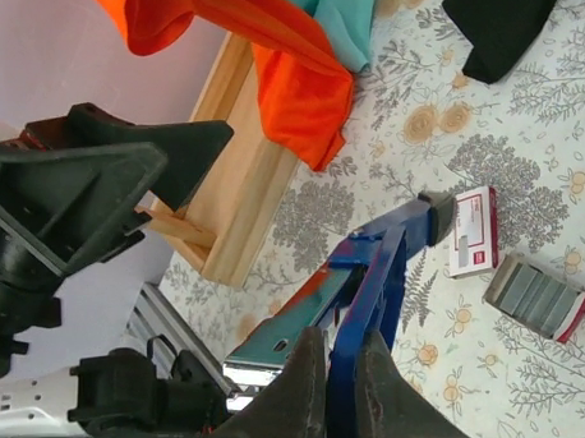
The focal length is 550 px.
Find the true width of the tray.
40 mm.
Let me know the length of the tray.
69 mm.
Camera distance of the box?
433 mm.
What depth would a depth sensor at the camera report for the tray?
387 mm.
